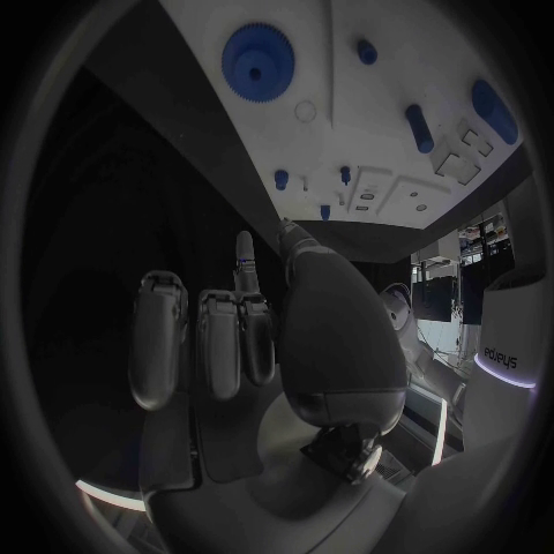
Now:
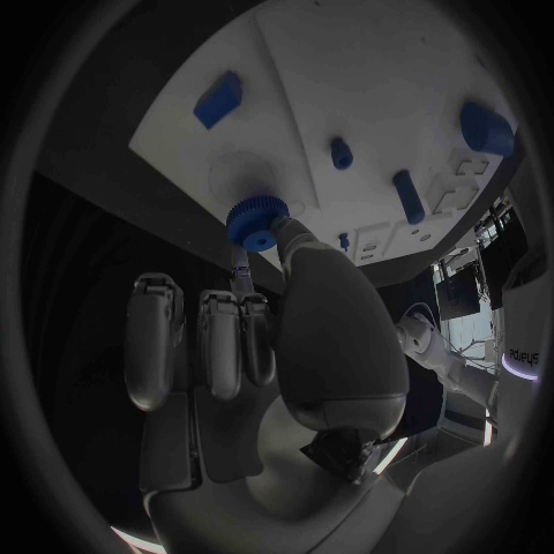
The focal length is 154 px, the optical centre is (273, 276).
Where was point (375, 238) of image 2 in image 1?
[375, 185]
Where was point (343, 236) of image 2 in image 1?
[345, 169]
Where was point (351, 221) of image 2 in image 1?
[357, 154]
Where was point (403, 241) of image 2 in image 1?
[400, 203]
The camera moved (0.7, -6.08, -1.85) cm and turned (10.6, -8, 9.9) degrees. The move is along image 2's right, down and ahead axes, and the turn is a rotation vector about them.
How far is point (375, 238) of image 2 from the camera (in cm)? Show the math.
Match in image 1: (375, 185)
Lens distortion: too large to triangulate
Depth ≈ 21.2 cm
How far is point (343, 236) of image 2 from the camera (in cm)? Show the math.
Match in image 1: (345, 169)
Lens distortion: too large to triangulate
Depth ≈ 21.6 cm
